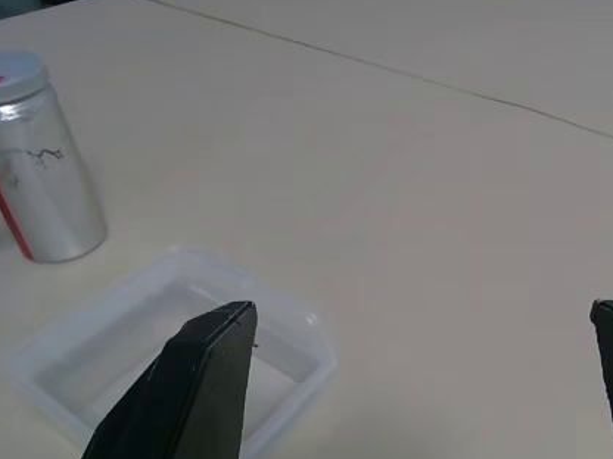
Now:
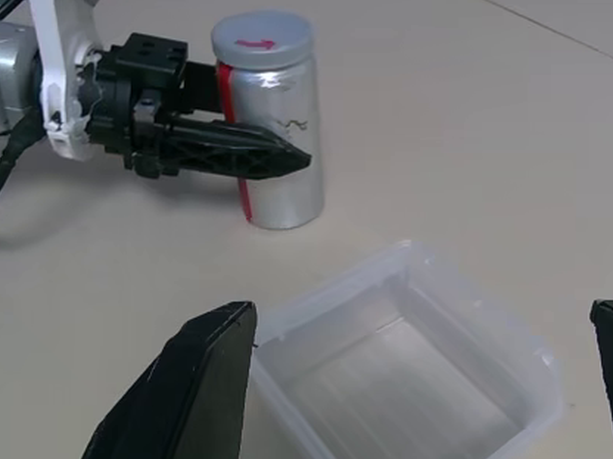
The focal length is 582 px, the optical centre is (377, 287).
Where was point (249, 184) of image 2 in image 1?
[17, 220]
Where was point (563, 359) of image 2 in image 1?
[341, 322]
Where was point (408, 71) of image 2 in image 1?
[182, 98]
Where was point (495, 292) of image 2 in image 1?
[276, 277]
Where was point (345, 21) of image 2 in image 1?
[115, 59]
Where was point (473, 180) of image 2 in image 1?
[250, 185]
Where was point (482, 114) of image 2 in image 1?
[255, 126]
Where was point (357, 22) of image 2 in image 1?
[127, 59]
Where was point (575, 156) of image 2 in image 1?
[342, 150]
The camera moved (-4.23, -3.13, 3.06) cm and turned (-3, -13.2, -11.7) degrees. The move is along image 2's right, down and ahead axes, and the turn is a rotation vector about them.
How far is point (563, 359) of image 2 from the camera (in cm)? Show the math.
Match in image 1: (341, 322)
Lens distortion: small
Without the rotation = (341, 322) rotated by (3, 13.2, 11.7) degrees = (472, 297)
Shift in x = 472 − 563 = -91 px
Pixels from centre = 472 − 377 = 95 px
Depth = (focal length × move right − pixels from centre × move ahead) ÷ shift = (582 × (-4.23) − 95 × 3.06) ÷ (-91) = (-2461.86 − 290.7) ÷ (-91) = -2752.56 ÷ (-91) = 30.2 cm
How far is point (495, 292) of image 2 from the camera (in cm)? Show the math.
Match in image 1: (276, 277)
Lens distortion: small
Without the rotation = (276, 277) rotated by (3, 13.2, 11.7) degrees = (417, 240)
Shift in x = 417 − 495 = -78 px
Pixels from centre = 417 − 377 = 40 px
Depth = (focal length × move right − pixels from centre × move ahead) ÷ shift = (582 × (-4.23) − 40 × 3.06) ÷ (-78) = (-2461.86 − 122.4) ÷ (-78) = -2584.26 ÷ (-78) = 33.1 cm
